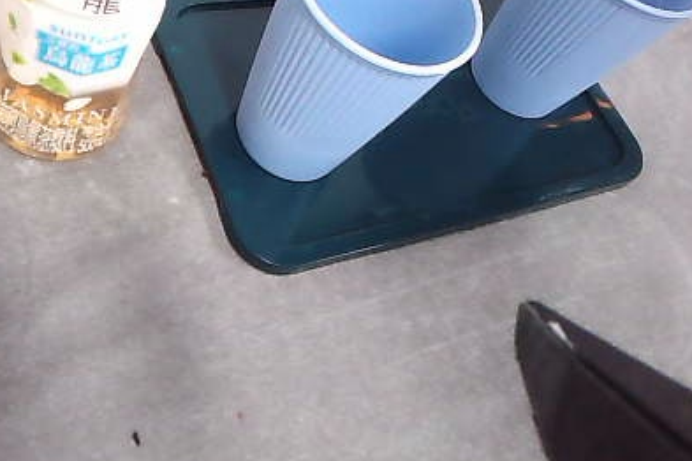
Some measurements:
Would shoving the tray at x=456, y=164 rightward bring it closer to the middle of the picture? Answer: no
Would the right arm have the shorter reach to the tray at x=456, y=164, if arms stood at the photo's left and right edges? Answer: yes
